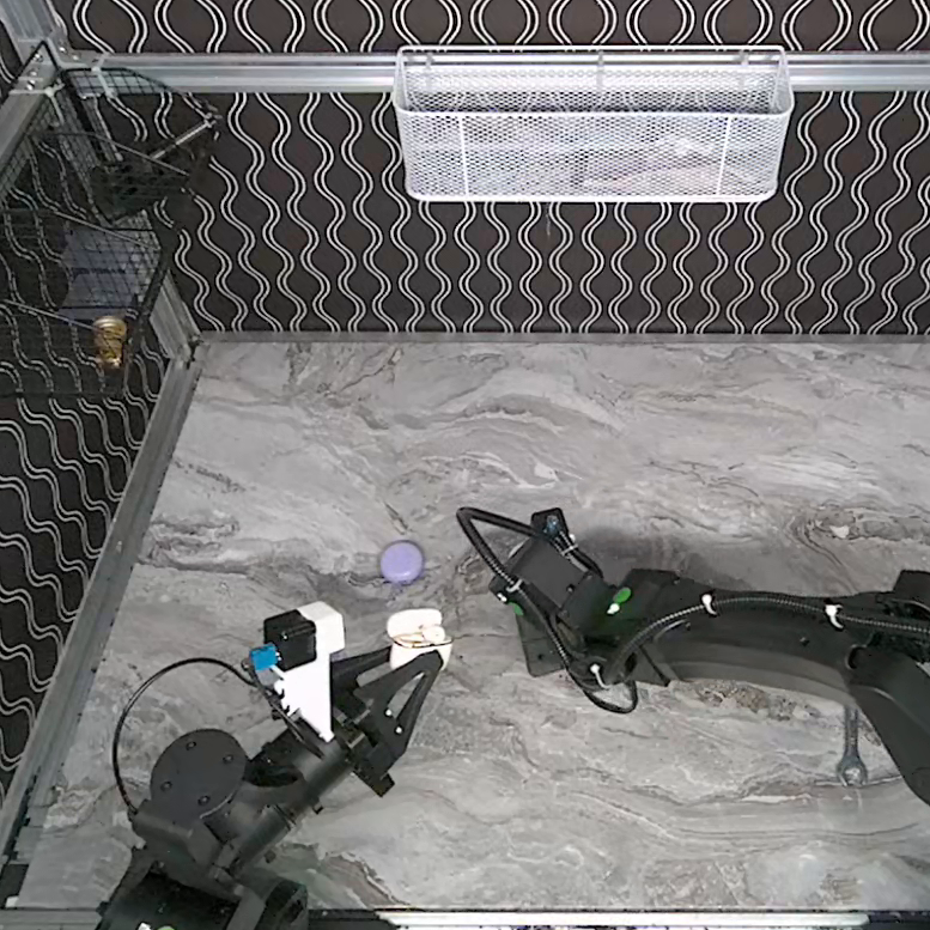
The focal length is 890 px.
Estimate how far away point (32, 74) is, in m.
0.908
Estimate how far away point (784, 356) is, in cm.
121.6
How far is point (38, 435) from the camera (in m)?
0.944
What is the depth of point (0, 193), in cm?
80.8
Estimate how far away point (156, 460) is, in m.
1.126
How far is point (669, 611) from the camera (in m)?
0.652
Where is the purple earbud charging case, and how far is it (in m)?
(402, 563), 1.004 m
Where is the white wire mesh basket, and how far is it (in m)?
(490, 126), 1.039 m
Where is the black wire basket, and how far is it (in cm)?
(53, 274), 95.6 cm
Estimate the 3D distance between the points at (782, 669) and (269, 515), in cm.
68.7
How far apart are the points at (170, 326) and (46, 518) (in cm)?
35.2
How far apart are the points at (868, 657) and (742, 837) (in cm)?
39.7
